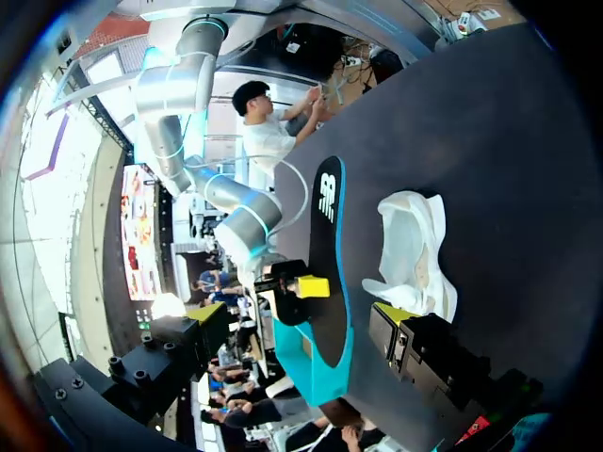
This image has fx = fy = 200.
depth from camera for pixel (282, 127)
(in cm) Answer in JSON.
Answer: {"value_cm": 126.9}
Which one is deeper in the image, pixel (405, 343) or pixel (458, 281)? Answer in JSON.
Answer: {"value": "pixel (458, 281)"}
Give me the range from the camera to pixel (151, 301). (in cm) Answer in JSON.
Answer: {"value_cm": 475.9}
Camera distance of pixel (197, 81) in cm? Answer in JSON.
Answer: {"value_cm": 27.8}
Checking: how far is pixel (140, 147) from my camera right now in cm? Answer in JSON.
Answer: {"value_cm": 113.4}
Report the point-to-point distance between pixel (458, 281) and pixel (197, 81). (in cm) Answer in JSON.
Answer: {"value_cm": 61.8}
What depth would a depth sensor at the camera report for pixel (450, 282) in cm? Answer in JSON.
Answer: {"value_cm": 26.9}
